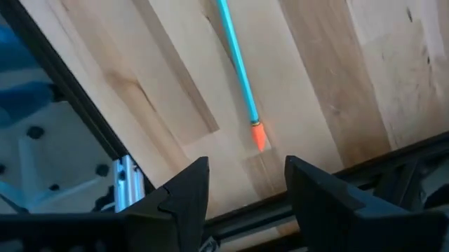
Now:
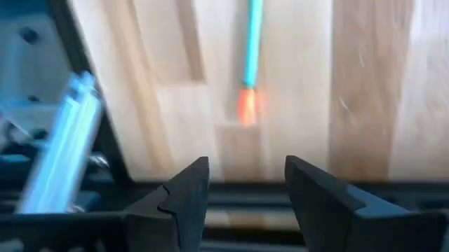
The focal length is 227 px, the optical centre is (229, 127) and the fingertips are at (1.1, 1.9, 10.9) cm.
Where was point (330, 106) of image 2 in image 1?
[323, 112]
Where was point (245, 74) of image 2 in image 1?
[250, 114]
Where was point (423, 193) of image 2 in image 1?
[424, 151]
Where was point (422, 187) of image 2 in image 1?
[423, 148]
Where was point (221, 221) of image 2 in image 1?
[273, 235]
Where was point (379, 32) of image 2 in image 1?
[337, 48]
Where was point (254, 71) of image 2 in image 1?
[255, 108]
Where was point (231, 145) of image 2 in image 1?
[257, 168]
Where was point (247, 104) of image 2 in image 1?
[259, 135]
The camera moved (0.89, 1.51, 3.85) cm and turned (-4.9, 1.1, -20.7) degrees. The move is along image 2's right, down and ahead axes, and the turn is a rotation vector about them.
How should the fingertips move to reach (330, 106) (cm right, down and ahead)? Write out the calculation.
Same point in image 1: (323, 112)
Lens distortion: small
Corrected for the turn = (323, 112) rotated by (4.9, -1.1, 20.7) degrees = (321, 126)
Parallax in y = 126 - 106 = 20 px
Pixels from centre = 126 - 127 = -1 px
Depth = (focal length × move down - pixels from centre × move ahead) / parallax = (227 × 1.51 - (-1) × 3.85) / 20 = (342.77 - (-3.85)) / 20 = 346.62 / 20 = 17.3 cm
Right of the camera = (x - centre x) × depth / focal length = (330 - 229) × 17.3 / 227 = 7.7 cm
Down from the camera = (y - centre y) × depth / focal length = (106 - 127) × 17.3 / 227 = -1.6 cm
Offset = (right, down, depth) - fingertips = (7.7, -1.6, 17.3) - (1.1, 1.9, 10.9) = (6.6, -3.5, 6.4) cm
Between the fingers? no
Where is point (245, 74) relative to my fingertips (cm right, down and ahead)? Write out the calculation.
Same point in image 1: (250, 114)
Lens distortion: small
Corrected for the turn = (250, 114) rotated by (4.9, -1.1, 20.7) degrees = (253, 102)
Parallax in y = 102 - 74 = 28 px
Pixels from centre = 102 - 127 = -25 px
Depth = (focal length × move down - pixels from centre × move ahead) / parallax = (227 × 1.51 - (-25) × 3.85) / 28 = (342.77 - (-96.25)) / 28 = 439.02 / 28 = 15.7 cm
Right of the camera = (x - centre x) × depth / focal length = (245 - 229) × 15.7 / 227 = 1.1 cm
Down from the camera = (y - centre y) × depth / focal length = (74 - 127) × 15.7 / 227 = -3.7 cm
Offset = (right, down, depth) - fingertips = (1.1, -3.7, 15.7) - (1.1, 1.9, 10.9) = (0.0, -5.6, 4.8) cm
Between the fingers? no
